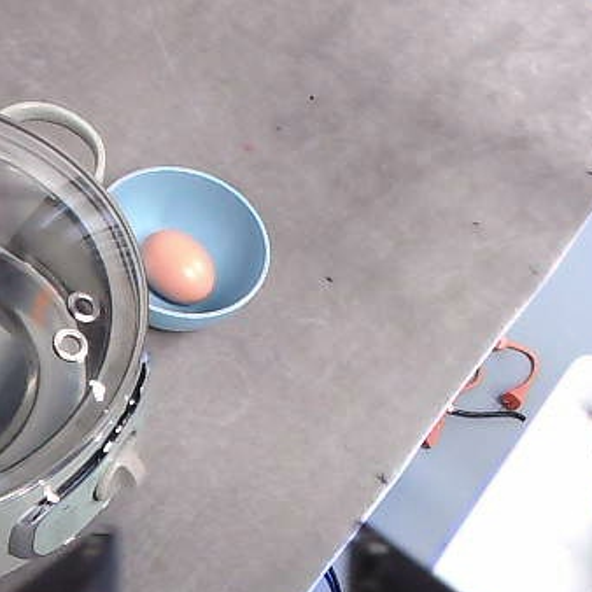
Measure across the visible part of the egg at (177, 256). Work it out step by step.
Real span ≈ 5.1 cm
Opposite edges: (171, 231), (189, 304)
Span in the image = √((189 - 171)² + (304 - 231)²) = 75 px
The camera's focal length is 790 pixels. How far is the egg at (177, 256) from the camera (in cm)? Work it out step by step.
Distance from the camera = focal length · real span / span in the image = 790 · 5.1 / 75 = 53.7 cm
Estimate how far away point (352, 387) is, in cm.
56.4
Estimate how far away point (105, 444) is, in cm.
37.8
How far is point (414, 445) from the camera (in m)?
0.553
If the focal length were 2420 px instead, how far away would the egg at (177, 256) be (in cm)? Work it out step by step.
Distance from the camera = focal length · real span / span in the image = 2420 · 5.1 / 75 = 164.6 cm
